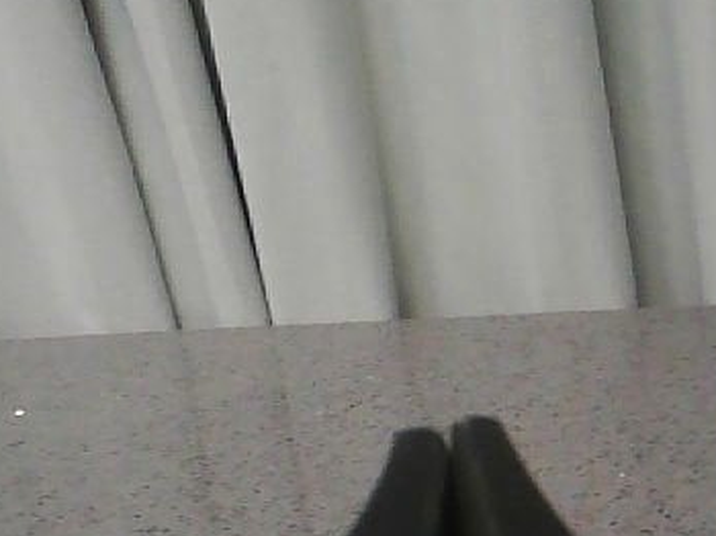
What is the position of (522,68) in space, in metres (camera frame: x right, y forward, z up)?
(0.104, 0.621, 0.126)

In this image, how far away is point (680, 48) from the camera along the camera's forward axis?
604mm

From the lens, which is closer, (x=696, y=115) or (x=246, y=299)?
(x=696, y=115)

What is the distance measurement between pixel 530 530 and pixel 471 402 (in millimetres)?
491

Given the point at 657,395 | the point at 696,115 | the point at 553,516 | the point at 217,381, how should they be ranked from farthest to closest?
the point at 217,381
the point at 696,115
the point at 657,395
the point at 553,516

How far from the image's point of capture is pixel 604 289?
2.171 ft

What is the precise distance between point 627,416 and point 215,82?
0.36m

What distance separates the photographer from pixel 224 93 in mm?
686

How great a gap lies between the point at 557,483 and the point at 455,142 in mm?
274

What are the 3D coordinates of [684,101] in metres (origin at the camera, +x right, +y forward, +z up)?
(0.206, 0.614, 0.105)

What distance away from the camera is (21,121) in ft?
2.45

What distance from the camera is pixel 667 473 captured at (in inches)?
18.57

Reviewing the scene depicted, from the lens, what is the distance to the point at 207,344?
2.377 feet

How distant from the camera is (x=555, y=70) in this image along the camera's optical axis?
24.24 inches

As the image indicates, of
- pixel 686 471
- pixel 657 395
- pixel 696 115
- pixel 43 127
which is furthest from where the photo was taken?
pixel 43 127

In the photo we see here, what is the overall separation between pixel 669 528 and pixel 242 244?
39.0 cm

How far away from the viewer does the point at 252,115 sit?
0.68m

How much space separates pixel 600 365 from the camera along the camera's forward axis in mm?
589

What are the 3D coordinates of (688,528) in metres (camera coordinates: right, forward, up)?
(0.144, 0.431, -0.113)

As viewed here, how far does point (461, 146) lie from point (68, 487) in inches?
12.62

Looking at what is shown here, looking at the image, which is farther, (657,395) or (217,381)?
(217,381)

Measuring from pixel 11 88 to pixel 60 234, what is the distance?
0.361 ft

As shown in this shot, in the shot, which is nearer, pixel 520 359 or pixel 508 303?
pixel 520 359
